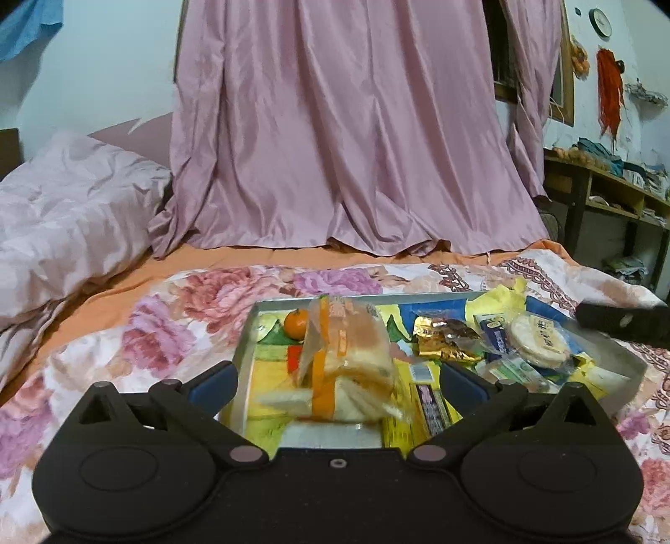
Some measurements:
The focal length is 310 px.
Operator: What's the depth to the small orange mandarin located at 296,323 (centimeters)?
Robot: 32.6 cm or so.
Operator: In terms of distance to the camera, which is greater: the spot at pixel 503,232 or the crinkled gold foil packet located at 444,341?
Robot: It would be the spot at pixel 503,232.
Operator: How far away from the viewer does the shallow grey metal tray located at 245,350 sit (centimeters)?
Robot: About 27.4 cm from the camera.
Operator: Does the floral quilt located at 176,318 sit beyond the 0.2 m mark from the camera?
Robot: yes
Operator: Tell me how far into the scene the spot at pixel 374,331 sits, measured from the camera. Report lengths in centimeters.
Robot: It's roughly 19.9 cm from the lens.
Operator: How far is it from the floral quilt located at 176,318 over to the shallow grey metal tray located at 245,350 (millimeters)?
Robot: Around 142 mm, point to point.
